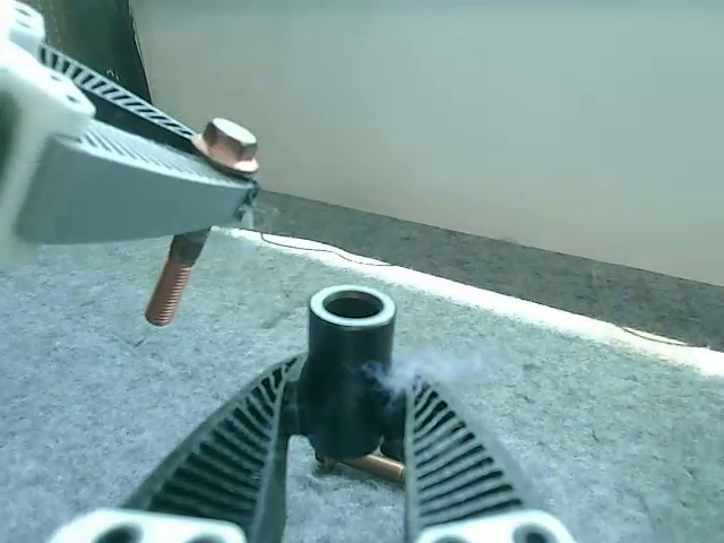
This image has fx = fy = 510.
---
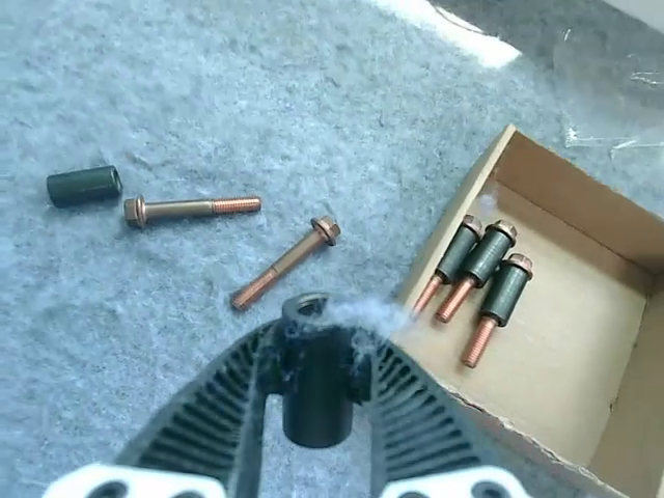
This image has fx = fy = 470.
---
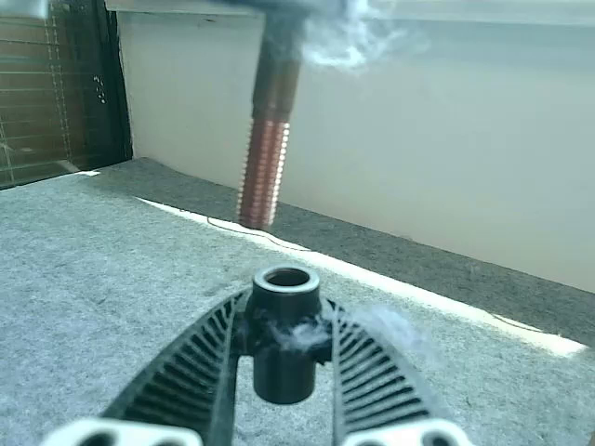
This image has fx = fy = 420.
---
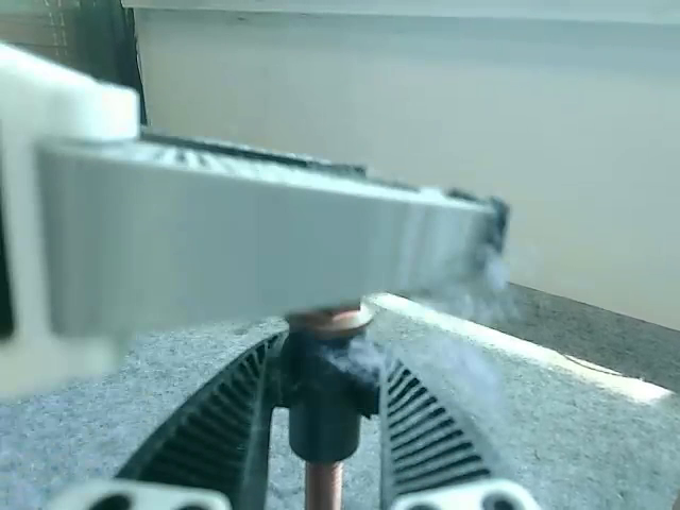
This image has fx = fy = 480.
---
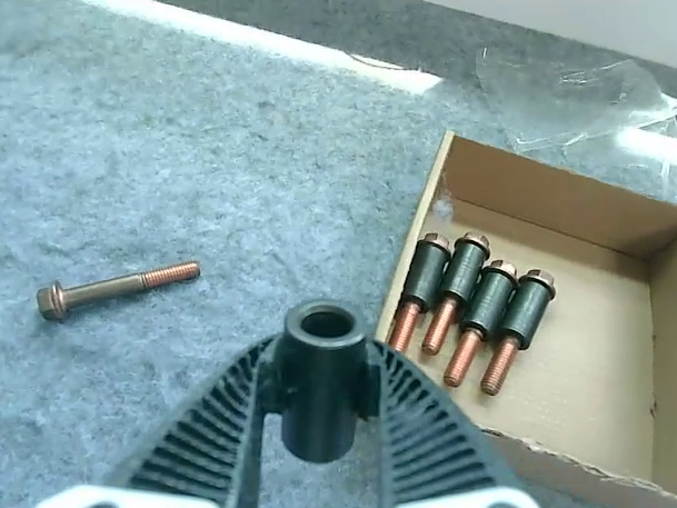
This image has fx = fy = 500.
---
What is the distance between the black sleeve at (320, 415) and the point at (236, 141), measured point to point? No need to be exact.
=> About 24 cm.
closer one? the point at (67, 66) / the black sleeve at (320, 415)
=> The black sleeve at (320, 415).
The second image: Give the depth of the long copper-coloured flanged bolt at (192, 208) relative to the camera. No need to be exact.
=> About 27 cm.
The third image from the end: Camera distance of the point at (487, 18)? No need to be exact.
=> About 37 cm.
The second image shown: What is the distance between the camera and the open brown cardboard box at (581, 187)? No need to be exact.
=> About 28 cm.
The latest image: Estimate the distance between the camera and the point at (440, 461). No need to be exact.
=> About 9 cm.
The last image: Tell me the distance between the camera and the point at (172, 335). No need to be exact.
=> About 25 cm.
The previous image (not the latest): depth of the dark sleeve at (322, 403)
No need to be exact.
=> About 11 cm.
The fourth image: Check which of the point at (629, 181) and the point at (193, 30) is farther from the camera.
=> The point at (193, 30).
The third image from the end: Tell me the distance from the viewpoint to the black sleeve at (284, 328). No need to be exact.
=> About 11 cm.
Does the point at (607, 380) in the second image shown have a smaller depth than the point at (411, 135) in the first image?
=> Yes.
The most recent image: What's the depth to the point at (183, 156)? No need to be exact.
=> About 31 cm.
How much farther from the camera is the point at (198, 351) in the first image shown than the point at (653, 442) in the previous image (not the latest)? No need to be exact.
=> 6 cm.
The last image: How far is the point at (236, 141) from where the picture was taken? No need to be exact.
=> About 32 cm.
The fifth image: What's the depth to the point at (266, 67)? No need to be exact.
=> About 37 cm.
